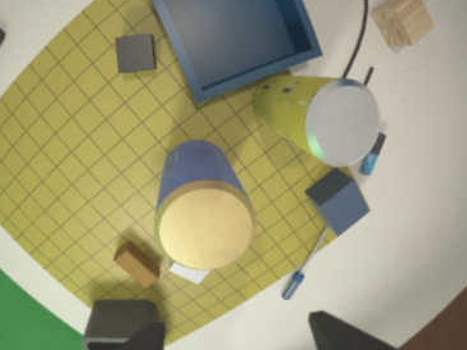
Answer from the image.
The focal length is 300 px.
to point at the battery at (372, 155) how must the gripper move in left right and up down
Roughly is fine.
7 inches right, 1 inch up
to point at the cube at (135, 53) how must the gripper move in left right and up down
Roughly is fine.
3 inches left, 5 inches up
to point at the can at (321, 116) how must the gripper move in left right and up down
Roughly is fine.
2 inches right, 3 inches up
Check the distance from my fingertips to the block at (137, 263). Roughly is fine.
About 9 inches
To get my fingers lined up with the screwdriver at (299, 273), which way and how far do I move sideways? Roughly is fine.
4 inches right
Tell me the horizontal and vertical moves to align the end effector with the point at (73, 37). Roughly is fine.
5 inches left, 6 inches up
which way to nudge the arm for the can at (202, 208), left or right
Left
